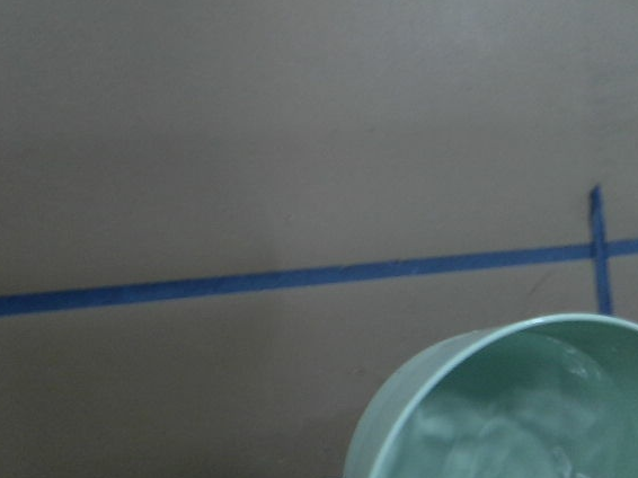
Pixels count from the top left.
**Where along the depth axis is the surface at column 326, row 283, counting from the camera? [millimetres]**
295 mm

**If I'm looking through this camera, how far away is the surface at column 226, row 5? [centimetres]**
28.6 cm

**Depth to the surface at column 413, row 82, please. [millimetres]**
310 mm

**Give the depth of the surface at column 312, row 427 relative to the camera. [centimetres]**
29.1 cm

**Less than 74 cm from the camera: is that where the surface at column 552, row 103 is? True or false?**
true

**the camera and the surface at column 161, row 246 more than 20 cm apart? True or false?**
true

